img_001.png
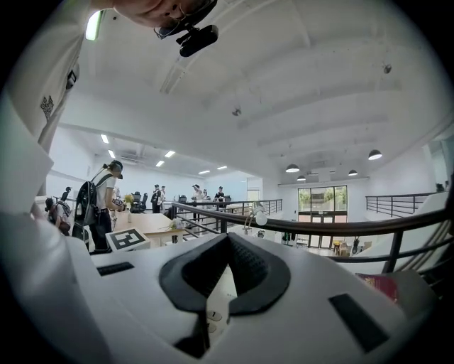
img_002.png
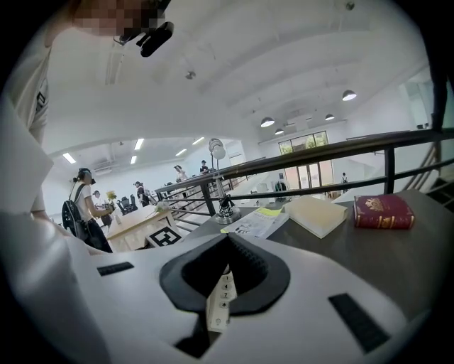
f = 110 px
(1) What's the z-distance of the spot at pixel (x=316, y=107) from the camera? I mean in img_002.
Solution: Around 13.1 feet.
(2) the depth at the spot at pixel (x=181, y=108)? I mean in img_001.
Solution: 7.3 feet.
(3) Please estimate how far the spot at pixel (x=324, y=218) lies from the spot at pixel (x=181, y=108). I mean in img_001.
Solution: Around 27.4 feet.
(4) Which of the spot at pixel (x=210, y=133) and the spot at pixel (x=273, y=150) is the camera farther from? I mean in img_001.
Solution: The spot at pixel (x=273, y=150) is the more distant one.
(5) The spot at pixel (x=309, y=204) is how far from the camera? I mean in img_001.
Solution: Roughly 18.0 feet from the viewpoint.
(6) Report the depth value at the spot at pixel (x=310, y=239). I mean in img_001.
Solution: That's 16.4 feet.
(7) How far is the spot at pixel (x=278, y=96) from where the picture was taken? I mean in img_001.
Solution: Roughly 7.2 feet.
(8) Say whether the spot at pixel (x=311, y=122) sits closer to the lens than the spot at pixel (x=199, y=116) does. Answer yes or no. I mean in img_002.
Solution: No
